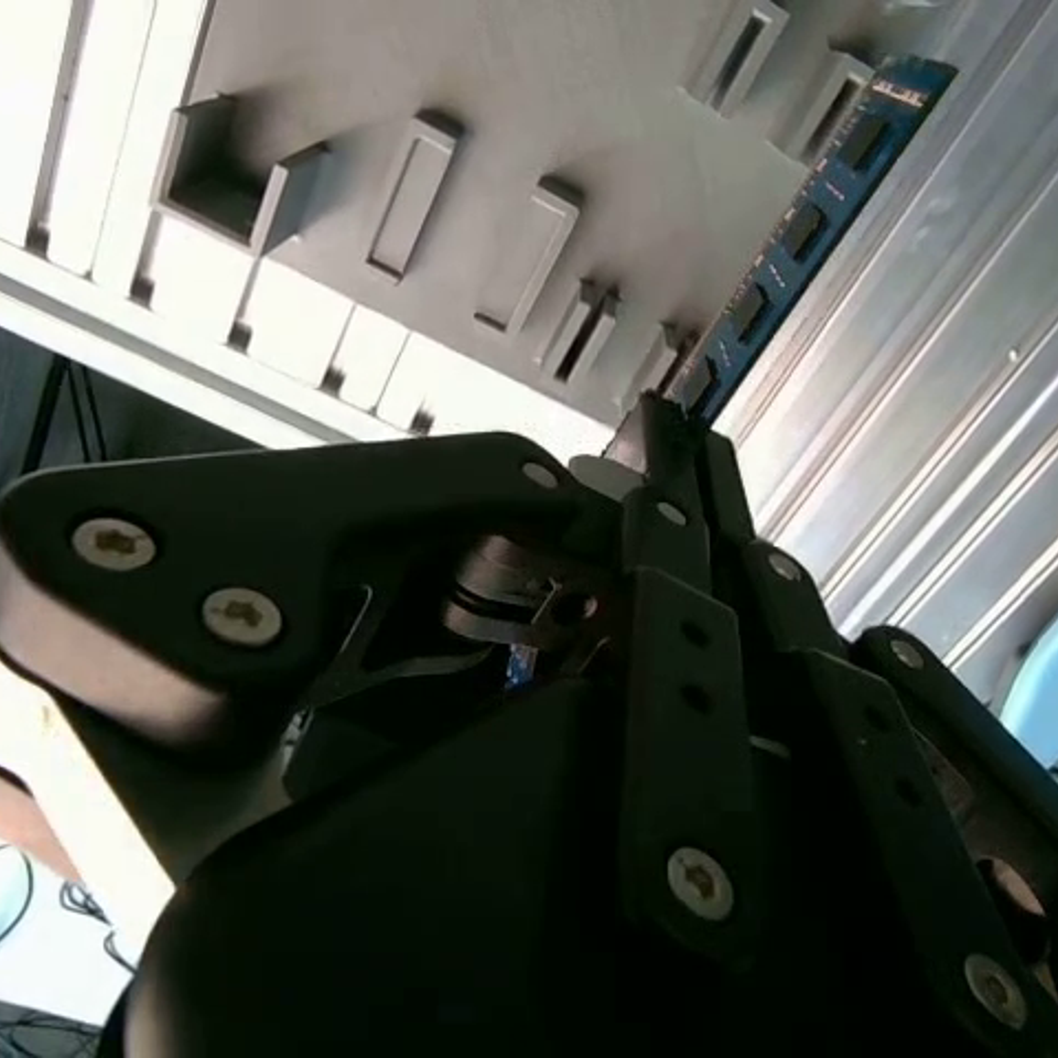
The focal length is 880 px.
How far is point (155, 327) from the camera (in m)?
0.349
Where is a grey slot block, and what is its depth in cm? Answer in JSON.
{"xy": [426, 153], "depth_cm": 29.8}
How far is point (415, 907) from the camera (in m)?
0.061
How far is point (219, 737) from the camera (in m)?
0.070
